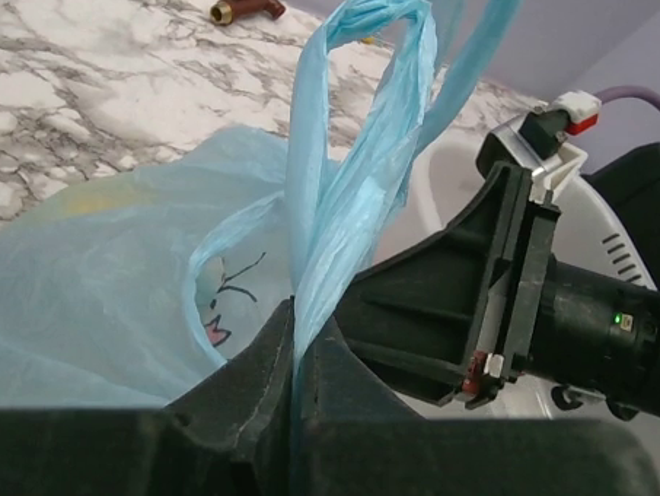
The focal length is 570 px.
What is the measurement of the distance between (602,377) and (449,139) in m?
0.295

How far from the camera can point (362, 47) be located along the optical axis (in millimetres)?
785

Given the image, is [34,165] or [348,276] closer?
[348,276]

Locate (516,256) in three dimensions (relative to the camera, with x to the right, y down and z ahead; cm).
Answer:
(7.8, 0.3, 23.8)

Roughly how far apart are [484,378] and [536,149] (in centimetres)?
12.8

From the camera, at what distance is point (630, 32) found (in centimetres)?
93.9

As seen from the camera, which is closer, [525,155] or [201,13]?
[525,155]

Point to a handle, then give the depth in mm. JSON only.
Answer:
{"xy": [322, 258], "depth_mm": 127}

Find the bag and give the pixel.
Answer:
(63, 295)

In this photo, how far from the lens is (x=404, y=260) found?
0.247m

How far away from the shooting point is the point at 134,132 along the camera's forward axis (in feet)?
1.641

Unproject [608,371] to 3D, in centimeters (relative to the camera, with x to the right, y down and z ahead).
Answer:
(11.9, 5.3, 24.3)

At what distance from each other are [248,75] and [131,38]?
126mm

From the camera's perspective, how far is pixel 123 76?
52.5cm

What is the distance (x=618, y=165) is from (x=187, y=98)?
46.7cm

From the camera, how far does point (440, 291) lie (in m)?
0.240

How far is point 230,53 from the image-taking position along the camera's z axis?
627mm

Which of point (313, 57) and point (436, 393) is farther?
point (436, 393)

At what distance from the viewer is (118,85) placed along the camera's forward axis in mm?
517
